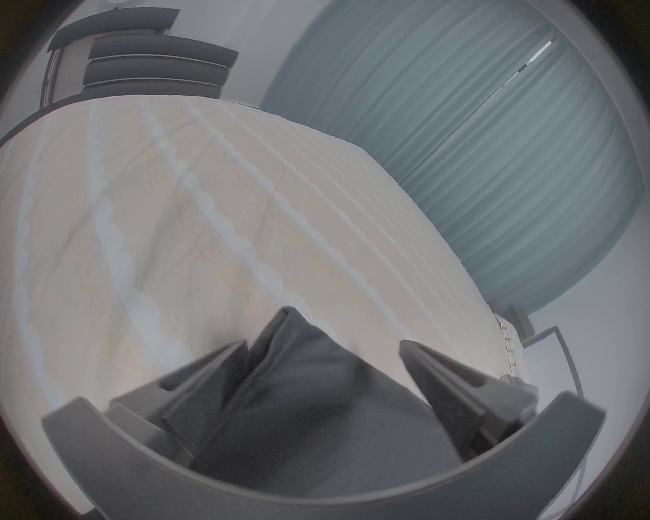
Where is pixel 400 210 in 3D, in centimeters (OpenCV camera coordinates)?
(23.9, -15.7, 51.5)

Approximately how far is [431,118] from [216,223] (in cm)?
146.1

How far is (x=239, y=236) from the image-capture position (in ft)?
0.404

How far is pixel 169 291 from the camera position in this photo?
0.247ft

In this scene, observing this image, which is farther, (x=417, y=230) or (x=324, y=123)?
(x=324, y=123)

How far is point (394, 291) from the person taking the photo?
8.26 inches

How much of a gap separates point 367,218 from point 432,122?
1.252m

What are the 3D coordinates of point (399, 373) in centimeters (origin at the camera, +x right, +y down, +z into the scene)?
(7.1, 10.6, 13.9)

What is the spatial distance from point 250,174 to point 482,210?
1470 mm

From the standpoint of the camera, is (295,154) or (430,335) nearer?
(430,335)

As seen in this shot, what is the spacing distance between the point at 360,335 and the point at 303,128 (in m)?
0.552

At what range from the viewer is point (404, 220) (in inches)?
18.24

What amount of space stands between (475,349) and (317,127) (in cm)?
174.3

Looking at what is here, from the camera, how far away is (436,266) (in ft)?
1.352

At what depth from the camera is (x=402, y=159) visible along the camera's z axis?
111.4 centimetres

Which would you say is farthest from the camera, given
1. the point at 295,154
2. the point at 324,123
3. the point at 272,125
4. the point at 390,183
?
the point at 324,123

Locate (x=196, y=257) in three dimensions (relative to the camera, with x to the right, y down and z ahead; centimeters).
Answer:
(-8.0, -0.1, 9.5)

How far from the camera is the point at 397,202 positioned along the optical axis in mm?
566

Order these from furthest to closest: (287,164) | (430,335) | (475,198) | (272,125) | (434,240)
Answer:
1. (475,198)
2. (434,240)
3. (272,125)
4. (287,164)
5. (430,335)

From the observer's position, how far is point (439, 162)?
0.989 metres

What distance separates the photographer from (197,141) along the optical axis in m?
0.150

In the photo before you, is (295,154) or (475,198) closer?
(295,154)

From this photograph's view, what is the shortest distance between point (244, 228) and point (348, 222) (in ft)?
0.483
